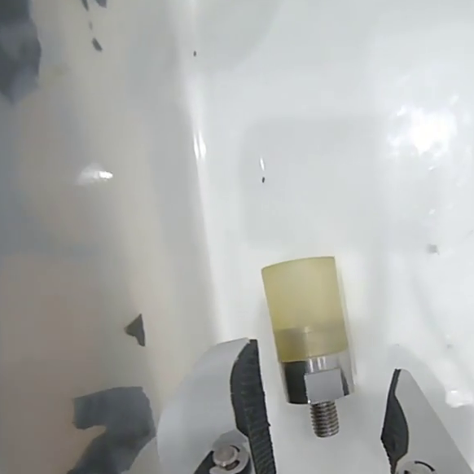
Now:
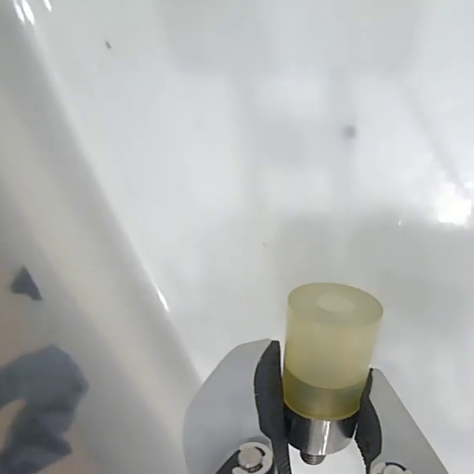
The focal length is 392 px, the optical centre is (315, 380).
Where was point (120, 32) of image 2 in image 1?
[270, 164]
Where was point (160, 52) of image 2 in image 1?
[298, 184]
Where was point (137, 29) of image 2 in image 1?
[284, 166]
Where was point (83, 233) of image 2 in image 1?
[186, 303]
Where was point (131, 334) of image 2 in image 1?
hidden
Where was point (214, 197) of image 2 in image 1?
hidden
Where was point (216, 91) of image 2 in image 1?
[333, 219]
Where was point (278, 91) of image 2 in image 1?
[383, 228]
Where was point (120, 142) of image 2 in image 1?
[243, 240]
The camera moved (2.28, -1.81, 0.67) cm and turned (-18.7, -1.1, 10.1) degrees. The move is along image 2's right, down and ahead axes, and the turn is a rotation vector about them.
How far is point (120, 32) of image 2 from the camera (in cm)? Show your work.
In image 1: (270, 164)
Lens distortion: too large to triangulate
Estimated depth ≈ 10.0 cm
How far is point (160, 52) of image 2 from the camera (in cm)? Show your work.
In image 1: (298, 184)
Lens distortion: too large to triangulate
Estimated depth ≈ 10.2 cm
